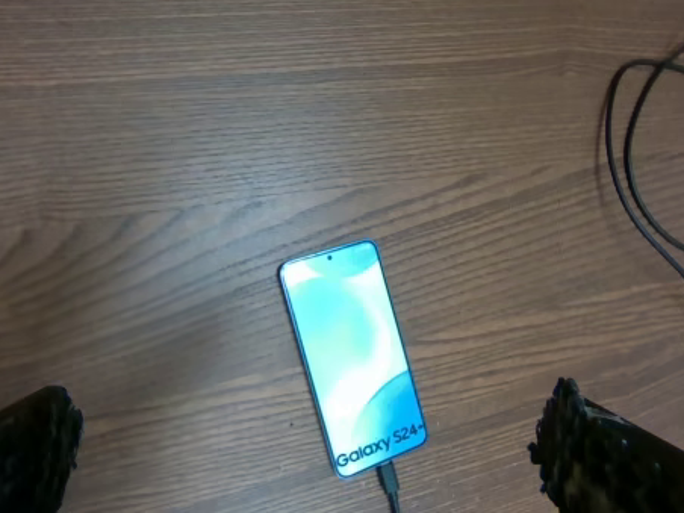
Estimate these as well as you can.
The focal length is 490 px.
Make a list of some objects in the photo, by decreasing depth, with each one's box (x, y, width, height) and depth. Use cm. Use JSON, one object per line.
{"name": "black cable", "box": [377, 462, 24, 51], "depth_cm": 35.7}
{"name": "smartphone", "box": [280, 241, 147, 237], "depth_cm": 35.2}

